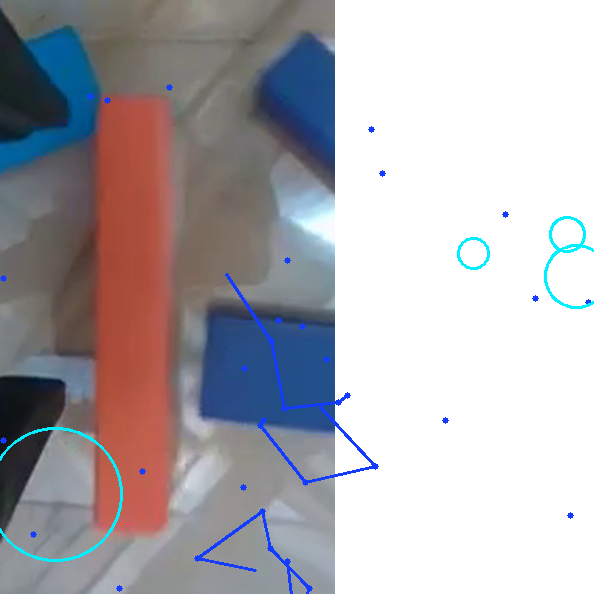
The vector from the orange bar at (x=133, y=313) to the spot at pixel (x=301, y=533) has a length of 81 mm.
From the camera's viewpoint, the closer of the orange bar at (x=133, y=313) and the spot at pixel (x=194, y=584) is the orange bar at (x=133, y=313).
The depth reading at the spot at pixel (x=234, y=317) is 157 mm.
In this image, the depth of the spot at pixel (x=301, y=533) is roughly 182 mm.
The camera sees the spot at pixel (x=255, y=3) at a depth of 166 mm.
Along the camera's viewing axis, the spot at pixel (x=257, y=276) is 174 mm out.
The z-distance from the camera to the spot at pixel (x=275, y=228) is 172 mm.
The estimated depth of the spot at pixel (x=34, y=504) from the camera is 187 mm.
